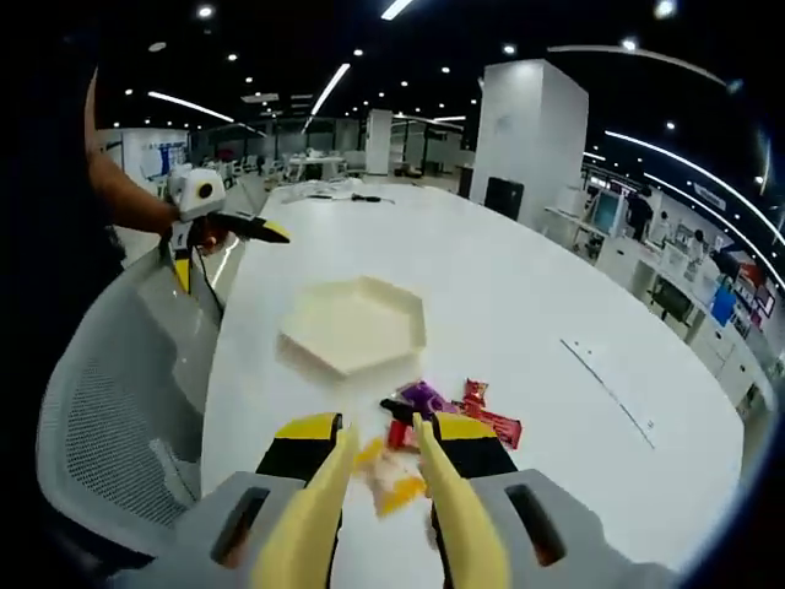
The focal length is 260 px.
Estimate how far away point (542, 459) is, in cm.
21.9
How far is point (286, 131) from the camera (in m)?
5.116
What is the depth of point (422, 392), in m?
0.285
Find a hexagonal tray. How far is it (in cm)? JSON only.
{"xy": [358, 324], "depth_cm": 39.9}
